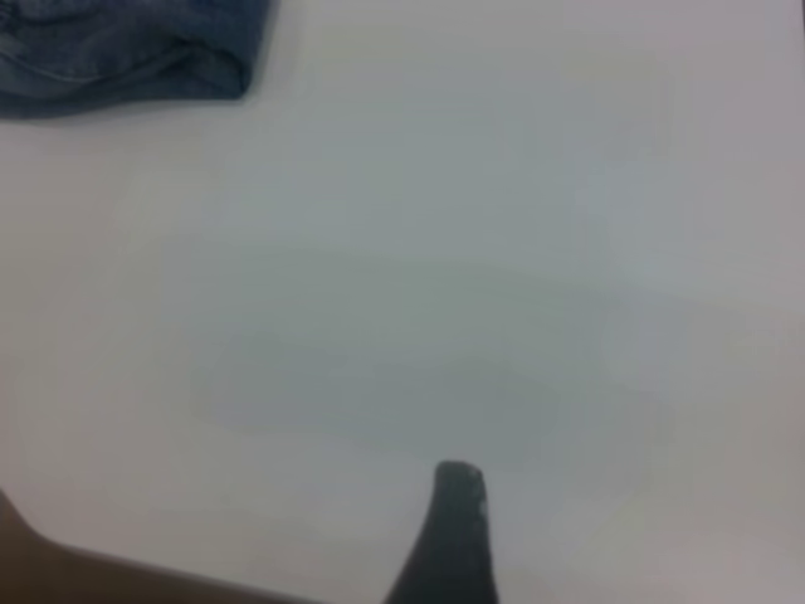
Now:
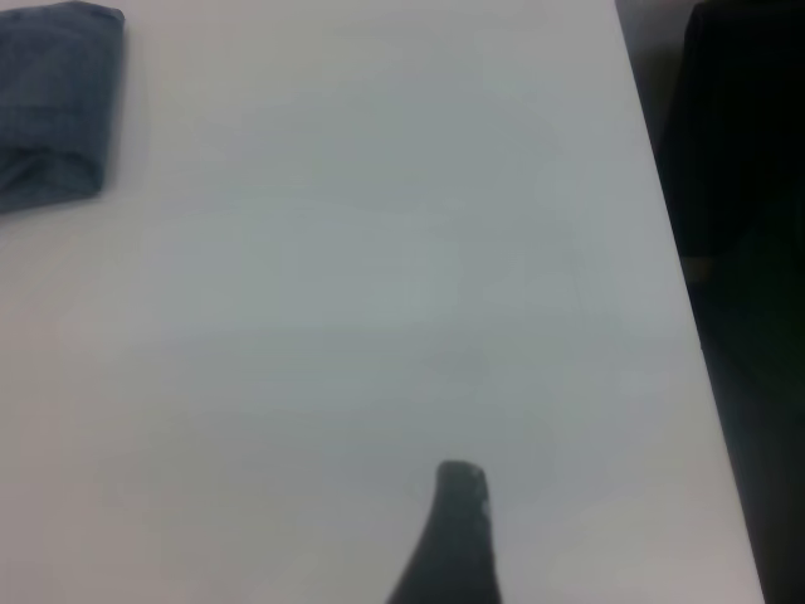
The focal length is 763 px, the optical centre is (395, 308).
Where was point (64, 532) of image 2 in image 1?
[163, 416]
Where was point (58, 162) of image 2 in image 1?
[210, 58]
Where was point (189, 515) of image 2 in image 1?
[280, 425]
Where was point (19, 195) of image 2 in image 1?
[168, 84]
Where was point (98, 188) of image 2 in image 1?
[243, 90]
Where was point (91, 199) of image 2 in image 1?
[234, 101]
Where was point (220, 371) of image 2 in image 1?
[332, 294]
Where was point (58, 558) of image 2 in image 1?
[154, 438]
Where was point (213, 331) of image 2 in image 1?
[331, 254]
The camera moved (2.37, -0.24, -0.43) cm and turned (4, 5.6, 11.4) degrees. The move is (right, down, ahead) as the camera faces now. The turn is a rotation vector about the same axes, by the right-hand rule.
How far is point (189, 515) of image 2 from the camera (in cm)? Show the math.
Match in image 1: (280, 425)
Lens distortion: small
Without the rotation = (280, 425) rotated by (-4, -5.6, -11.4) degrees = (232, 511)
Disparity in x = 232 − 189 = 43 px
Pixels from centre = 232 − 395 = -163 px
Depth = (focal length × move right − pixels from centre × move ahead) ÷ disparity = (763 × 2.37 − (-163) × (-0.43)) ÷ 43 = (1808.31 − 70.09) ÷ 43 = 1738.22 ÷ 43 = 40.4 cm
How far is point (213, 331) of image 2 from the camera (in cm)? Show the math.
Match in image 1: (331, 254)
Lens distortion: small
Without the rotation = (331, 254) rotated by (-4, -5.6, -11.4) degrees = (251, 328)
Disparity in x = 251 − 213 = 38 px
Pixels from centre = 251 − 395 = -144 px
Depth = (focal length × move right − pixels from centre × move ahead) ÷ disparity = (763 × 2.37 − (-144) × (-0.43)) ÷ 38 = (1808.31 − 61.92) ÷ 38 = 1746.39 ÷ 38 = 46.0 cm
